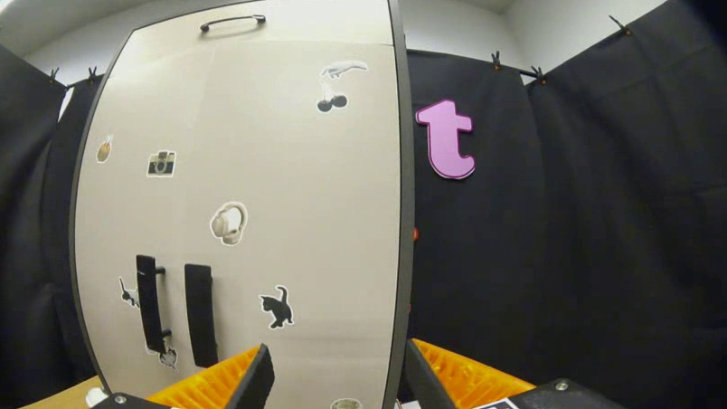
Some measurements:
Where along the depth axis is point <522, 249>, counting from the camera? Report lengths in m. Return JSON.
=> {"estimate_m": 0.809}
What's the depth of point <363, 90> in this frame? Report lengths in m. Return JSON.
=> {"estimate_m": 0.355}
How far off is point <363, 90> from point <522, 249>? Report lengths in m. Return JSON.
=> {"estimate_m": 0.754}
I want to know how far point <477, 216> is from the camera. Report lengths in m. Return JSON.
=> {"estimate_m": 0.826}
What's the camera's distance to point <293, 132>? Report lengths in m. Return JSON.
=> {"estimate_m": 0.334}
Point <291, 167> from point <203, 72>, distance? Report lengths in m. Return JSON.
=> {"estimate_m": 0.229}
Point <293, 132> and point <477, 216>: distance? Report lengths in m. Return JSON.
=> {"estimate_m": 0.669}
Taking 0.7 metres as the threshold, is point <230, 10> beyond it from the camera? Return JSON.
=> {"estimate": false}
